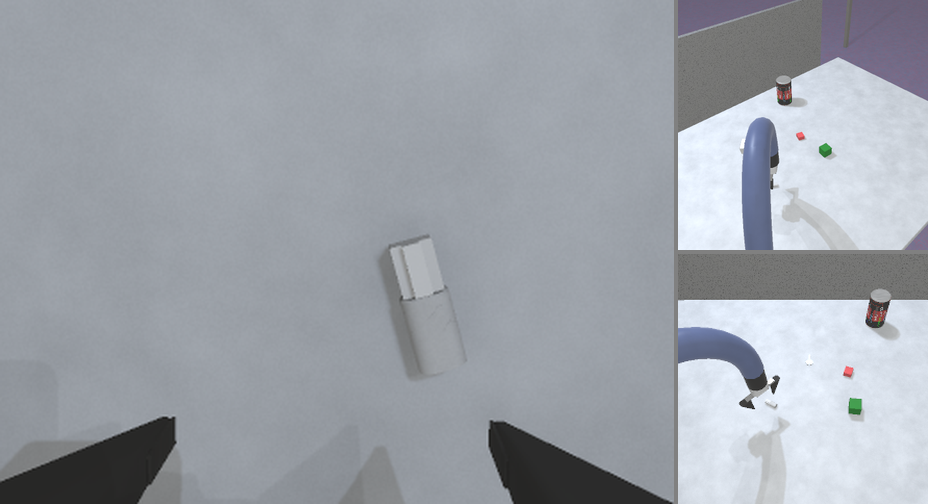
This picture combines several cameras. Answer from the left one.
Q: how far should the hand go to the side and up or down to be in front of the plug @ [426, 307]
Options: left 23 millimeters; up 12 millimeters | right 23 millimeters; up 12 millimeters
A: right 23 millimeters; up 12 millimeters
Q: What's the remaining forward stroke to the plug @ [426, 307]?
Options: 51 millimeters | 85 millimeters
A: 51 millimeters
